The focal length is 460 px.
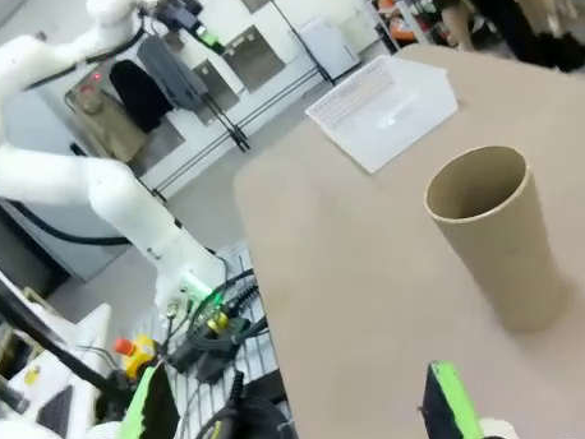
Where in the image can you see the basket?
(382,109)

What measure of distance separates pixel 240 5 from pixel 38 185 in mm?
3302

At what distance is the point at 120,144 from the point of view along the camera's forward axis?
12.383ft

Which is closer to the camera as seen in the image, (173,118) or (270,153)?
(270,153)

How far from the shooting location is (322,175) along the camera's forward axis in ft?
2.806

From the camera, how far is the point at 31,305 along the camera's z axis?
87.5 centimetres

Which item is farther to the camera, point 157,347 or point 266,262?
point 157,347

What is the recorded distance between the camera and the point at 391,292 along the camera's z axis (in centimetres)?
52.9

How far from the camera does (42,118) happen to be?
3491 mm

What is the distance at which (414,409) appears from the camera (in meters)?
0.395

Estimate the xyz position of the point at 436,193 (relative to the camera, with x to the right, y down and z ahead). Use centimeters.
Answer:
(11.5, -2.1, 35.9)

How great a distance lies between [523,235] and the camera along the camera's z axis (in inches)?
12.08

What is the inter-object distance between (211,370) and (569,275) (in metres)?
0.660

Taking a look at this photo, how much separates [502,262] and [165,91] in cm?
378.2

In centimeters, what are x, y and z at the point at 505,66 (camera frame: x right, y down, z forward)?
(38.0, -27.6, 74.3)

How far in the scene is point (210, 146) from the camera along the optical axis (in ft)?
13.513

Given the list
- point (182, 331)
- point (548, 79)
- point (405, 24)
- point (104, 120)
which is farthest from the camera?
point (104, 120)

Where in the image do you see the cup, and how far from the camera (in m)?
[494, 236], 0.305 m

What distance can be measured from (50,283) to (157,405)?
18.368 ft
